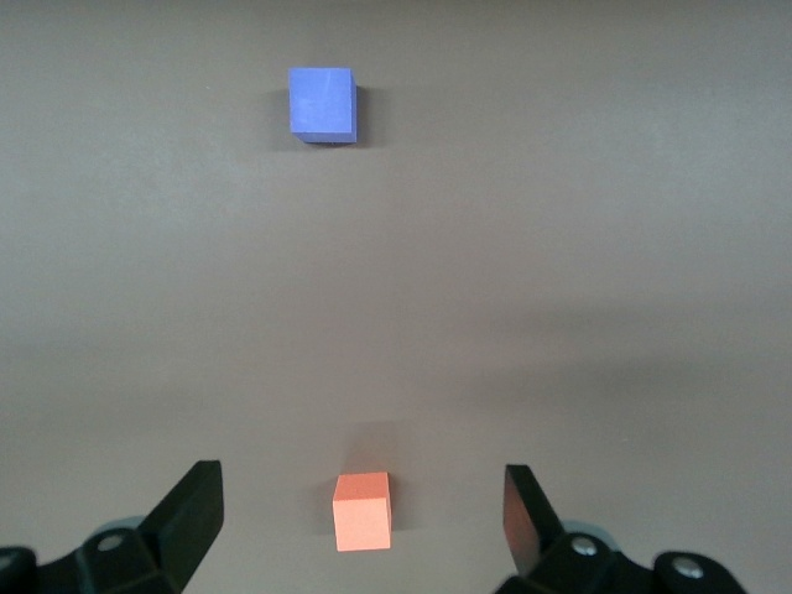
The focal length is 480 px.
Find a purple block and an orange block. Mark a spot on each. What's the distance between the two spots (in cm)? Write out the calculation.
Purple block: pixel (322, 103), depth: about 45.9 cm
Orange block: pixel (364, 511), depth: about 53.5 cm
Gap in the image plane: about 42.9 cm
Depth gap = 53.5 - 45.9 = 7.6 cm
Distance = sqrt(gap in the image plane^2 + depth gap^2) = sqrt(42.9^2 + 7.6^2) = 43.6 cm
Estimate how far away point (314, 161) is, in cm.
52.4
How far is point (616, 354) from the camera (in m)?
0.564
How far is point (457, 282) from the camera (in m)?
0.548
